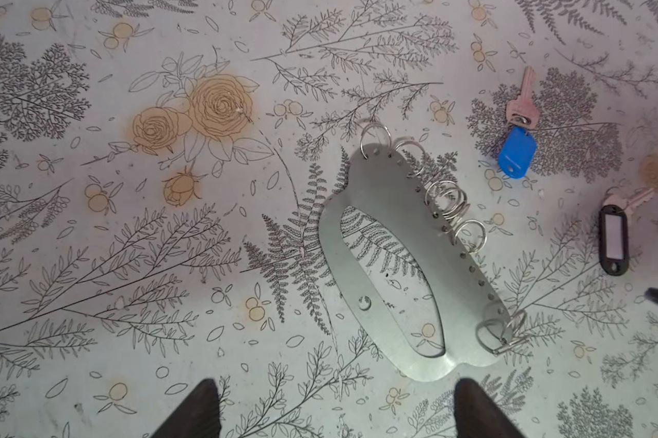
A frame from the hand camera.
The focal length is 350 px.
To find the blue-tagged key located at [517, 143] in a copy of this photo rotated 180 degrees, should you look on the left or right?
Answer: left
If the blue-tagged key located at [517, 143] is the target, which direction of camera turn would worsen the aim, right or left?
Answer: left
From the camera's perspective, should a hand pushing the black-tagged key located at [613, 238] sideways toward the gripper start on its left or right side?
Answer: right
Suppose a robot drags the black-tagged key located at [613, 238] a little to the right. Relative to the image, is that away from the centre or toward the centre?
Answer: away from the centre
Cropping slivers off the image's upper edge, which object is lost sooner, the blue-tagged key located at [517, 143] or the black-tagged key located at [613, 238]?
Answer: the blue-tagged key
